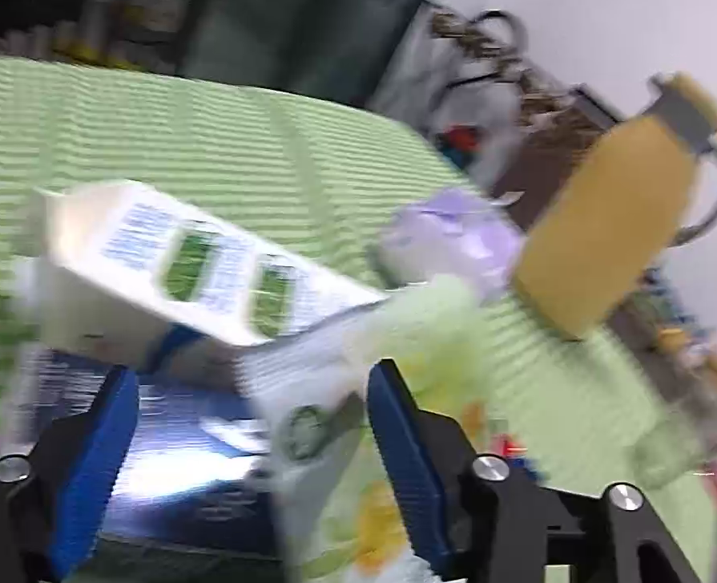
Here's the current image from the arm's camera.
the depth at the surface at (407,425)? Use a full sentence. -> Measured from the camera, the surface at (407,425) is 3.8 inches away.
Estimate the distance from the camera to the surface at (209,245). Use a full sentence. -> Measured from the camera, the surface at (209,245) is 8.0 inches away.
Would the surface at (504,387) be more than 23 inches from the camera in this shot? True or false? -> false
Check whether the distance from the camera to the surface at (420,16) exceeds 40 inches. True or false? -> true
